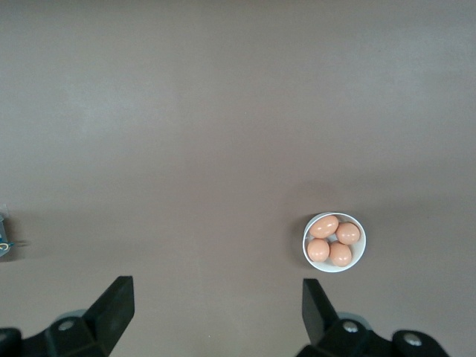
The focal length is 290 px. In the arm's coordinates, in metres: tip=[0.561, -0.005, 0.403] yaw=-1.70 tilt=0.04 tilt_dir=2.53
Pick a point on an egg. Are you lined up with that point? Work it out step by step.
Egg: at (324, 227)
Spot straight below the gripper: (236, 177)
Offset right in the picture ≈ 0.166 m
Offset up in the picture ≈ -0.088 m
Picture right, in the arm's axes = (cos(yaw), sin(yaw)) = (cos(-1.70), sin(-1.70)) = (-0.129, -0.992)
Picture up, in the arm's axes = (-sin(yaw), cos(yaw)) = (0.992, -0.129)
Move = offset right × picture right + offset up × picture up = 0.166 × (-0.129, -0.992) + (-0.088) × (0.992, -0.129) = (-0.109, -0.153) m
New position = tip + move = (0.561, -0.005) + (-0.109, -0.153) = (0.452, -0.158) m
Length of the move = √((-0.109)² + (-0.153)²) = 0.188 m
Lined up (within 0.02 m)? 0.188 ≥ 0.02, so no
